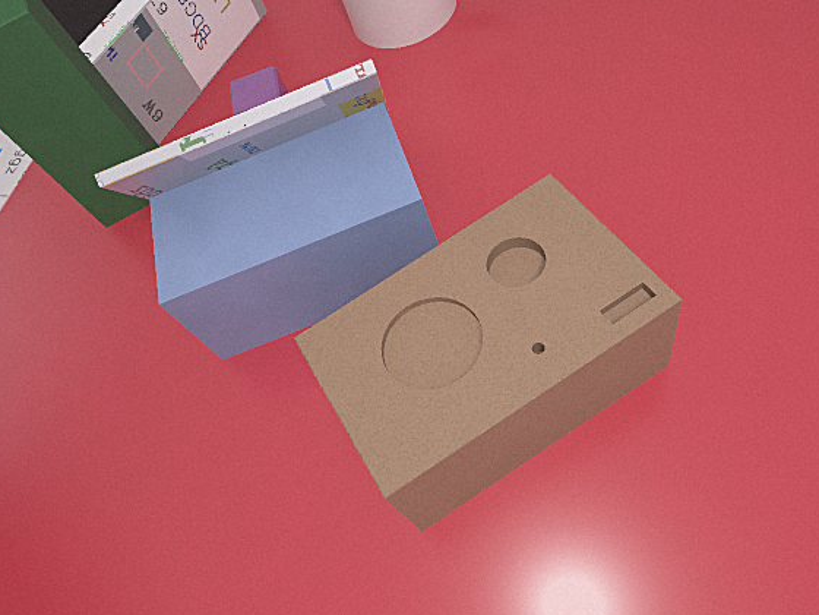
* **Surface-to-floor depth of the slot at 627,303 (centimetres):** 0.4
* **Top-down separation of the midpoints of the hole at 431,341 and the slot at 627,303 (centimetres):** 6.9
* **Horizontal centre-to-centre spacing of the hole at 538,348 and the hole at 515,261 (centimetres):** 3.7
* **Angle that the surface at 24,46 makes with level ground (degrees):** 90
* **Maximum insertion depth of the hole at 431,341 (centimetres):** 0.3
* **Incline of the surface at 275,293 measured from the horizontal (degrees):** 90
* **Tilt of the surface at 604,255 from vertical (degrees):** 90
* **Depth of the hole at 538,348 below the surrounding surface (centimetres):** 0.7
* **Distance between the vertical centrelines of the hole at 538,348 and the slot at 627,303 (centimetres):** 3.4
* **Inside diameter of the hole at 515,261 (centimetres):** 2.2
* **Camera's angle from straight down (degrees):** 35
